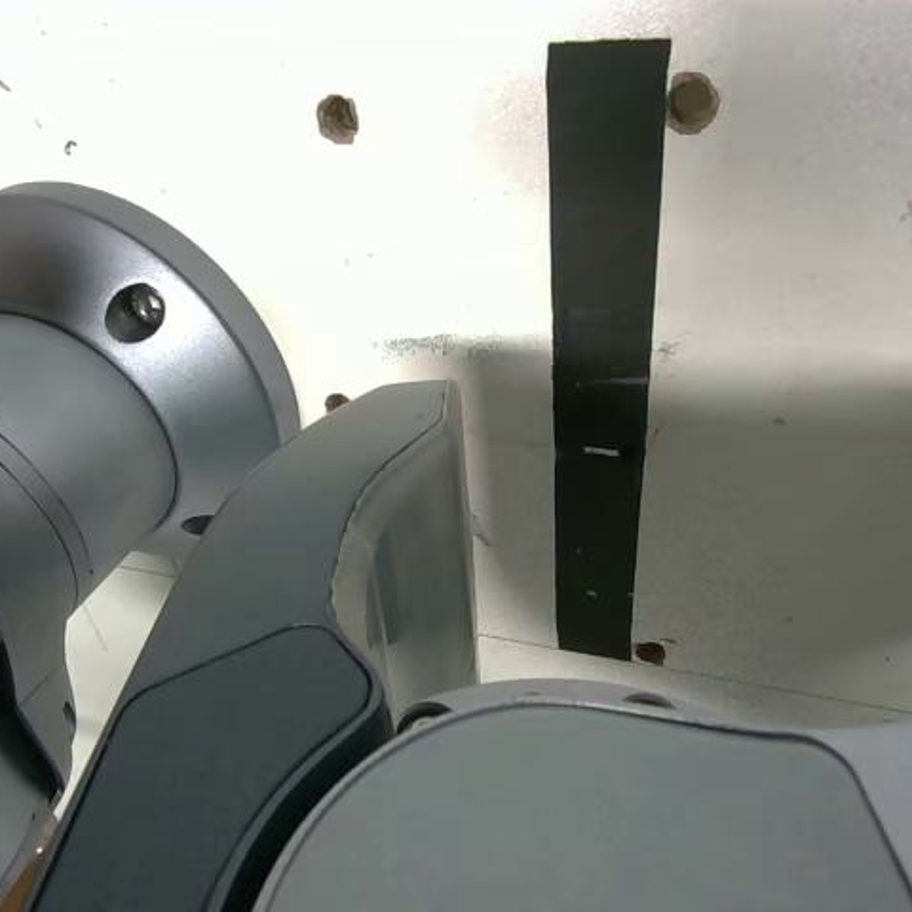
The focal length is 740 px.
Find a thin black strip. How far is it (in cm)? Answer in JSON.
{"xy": [603, 84], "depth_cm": 12.4}
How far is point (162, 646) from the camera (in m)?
0.075
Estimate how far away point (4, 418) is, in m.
0.144
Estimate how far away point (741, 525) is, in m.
0.166
